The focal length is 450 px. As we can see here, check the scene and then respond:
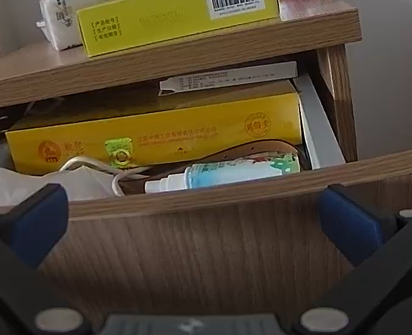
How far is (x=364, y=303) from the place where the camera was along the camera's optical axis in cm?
6.5

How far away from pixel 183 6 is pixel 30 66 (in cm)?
15.9

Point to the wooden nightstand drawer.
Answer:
(247,227)

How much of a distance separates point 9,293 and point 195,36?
0.302m

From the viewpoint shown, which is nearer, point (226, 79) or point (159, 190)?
point (159, 190)

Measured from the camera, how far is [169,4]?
1.119ft

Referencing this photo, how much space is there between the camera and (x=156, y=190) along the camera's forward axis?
1.267 ft

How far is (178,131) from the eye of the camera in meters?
0.405

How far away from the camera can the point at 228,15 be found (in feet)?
1.131

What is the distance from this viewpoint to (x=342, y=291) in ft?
0.226

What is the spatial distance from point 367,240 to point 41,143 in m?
0.365

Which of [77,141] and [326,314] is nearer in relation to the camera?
[326,314]

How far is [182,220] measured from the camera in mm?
151

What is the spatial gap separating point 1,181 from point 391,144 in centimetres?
74.2

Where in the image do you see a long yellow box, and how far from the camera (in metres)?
(160, 131), 0.405 metres

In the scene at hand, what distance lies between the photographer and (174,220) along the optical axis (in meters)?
0.151

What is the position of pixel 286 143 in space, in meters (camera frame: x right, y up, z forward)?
(0.070, 0.020, 0.391)

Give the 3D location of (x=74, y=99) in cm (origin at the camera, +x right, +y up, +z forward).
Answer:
(-13.5, 6.7, 45.1)

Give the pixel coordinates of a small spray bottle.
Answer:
(221, 176)

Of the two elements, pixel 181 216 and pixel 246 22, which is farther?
pixel 246 22

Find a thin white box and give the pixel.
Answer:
[228, 77]

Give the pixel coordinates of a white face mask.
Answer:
(39, 183)
